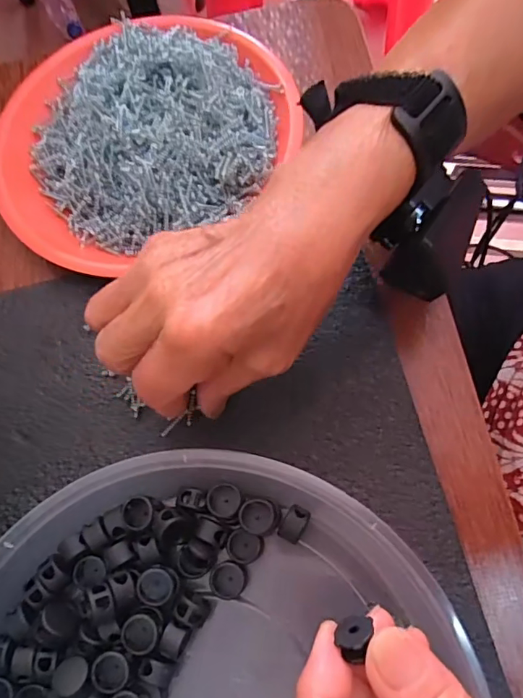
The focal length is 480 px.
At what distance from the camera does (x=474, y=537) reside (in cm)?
23.2

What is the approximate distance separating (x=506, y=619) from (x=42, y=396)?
0.27 meters

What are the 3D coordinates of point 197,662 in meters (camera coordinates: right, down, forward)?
(-0.030, 0.149, 0.214)

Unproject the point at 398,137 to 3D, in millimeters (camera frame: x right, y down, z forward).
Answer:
(56, -85, 206)

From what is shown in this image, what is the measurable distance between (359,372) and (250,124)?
16.9cm

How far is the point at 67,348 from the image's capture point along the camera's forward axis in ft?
0.94

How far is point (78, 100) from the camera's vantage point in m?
0.32

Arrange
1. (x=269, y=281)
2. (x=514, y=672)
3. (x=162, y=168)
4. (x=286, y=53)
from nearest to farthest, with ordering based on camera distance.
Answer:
(x=269, y=281)
(x=514, y=672)
(x=162, y=168)
(x=286, y=53)

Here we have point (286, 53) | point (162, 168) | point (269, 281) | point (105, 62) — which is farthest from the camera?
point (286, 53)

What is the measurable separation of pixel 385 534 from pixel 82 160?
27.9cm

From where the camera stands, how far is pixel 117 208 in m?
0.31

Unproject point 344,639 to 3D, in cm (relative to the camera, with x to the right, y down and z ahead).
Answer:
(2.7, 9.4, 14.7)

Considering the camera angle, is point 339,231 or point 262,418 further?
point 262,418

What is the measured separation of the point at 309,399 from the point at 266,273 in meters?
0.09

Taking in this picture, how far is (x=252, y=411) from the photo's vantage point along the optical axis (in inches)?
10.18

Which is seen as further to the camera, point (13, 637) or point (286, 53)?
point (286, 53)

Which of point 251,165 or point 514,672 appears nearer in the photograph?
point 514,672

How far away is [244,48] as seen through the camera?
1.105ft

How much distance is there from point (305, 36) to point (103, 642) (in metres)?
0.41

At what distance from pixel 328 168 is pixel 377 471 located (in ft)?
0.48

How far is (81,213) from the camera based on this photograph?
1.033ft

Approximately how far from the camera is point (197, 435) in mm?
256

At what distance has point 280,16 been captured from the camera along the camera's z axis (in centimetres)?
38.1
